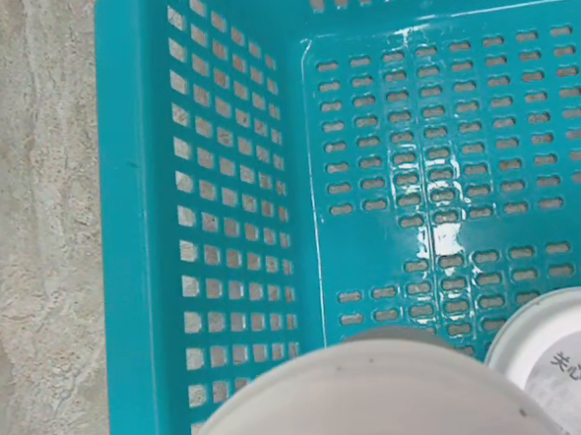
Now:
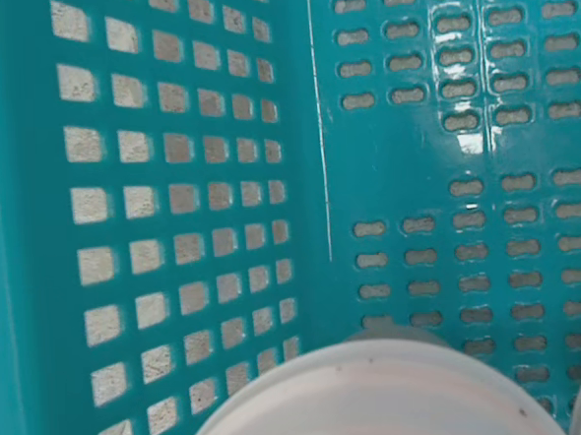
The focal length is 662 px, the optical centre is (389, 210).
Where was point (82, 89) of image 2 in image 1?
[186, 185]
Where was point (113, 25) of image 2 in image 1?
[201, 151]
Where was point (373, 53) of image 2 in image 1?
[351, 178]
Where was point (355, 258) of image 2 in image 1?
[338, 316]
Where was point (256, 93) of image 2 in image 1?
[275, 200]
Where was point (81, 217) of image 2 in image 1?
[178, 262]
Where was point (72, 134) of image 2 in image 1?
[176, 213]
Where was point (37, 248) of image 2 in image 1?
[163, 270]
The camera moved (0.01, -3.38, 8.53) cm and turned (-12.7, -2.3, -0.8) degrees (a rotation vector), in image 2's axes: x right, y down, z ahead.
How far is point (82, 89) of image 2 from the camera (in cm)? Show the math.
Same point in image 1: (186, 185)
Lens distortion: small, but non-square pixels can throw off triangulation
Depth by eye ≈ 12.9 cm
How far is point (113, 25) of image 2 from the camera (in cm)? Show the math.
Same point in image 1: (201, 151)
Lens distortion: small, but non-square pixels can throw off triangulation
Depth by eye ≈ 13.8 cm
